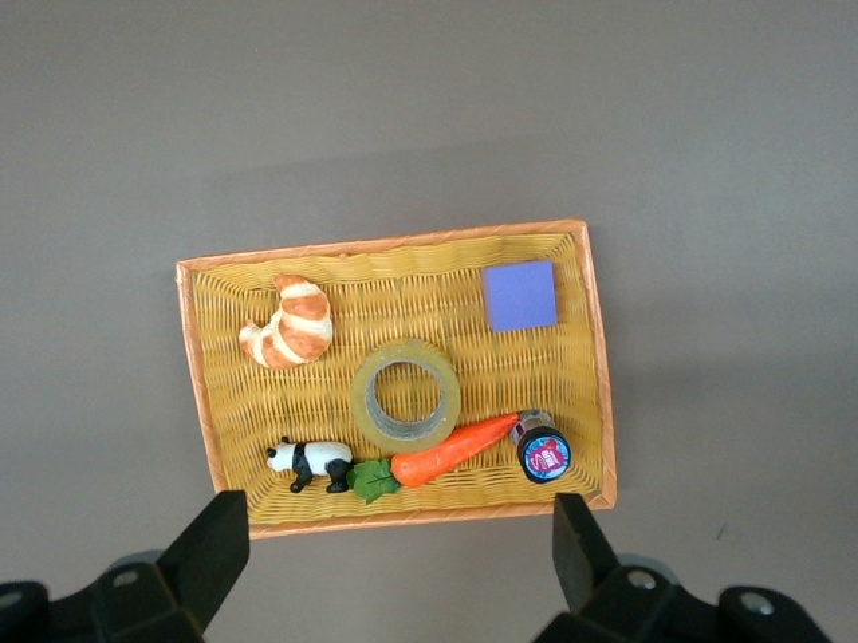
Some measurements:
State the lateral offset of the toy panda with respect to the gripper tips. 120 millimetres left or so.
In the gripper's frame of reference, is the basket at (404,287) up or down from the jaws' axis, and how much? It's 70 millimetres up in the gripper's frame.
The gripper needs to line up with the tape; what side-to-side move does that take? Should be 26 millimetres left.
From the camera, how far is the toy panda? About 539 millimetres from the camera.
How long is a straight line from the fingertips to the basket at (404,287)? I'd put it at 403 millimetres.
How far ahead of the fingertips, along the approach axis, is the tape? The tape is 354 millimetres ahead.
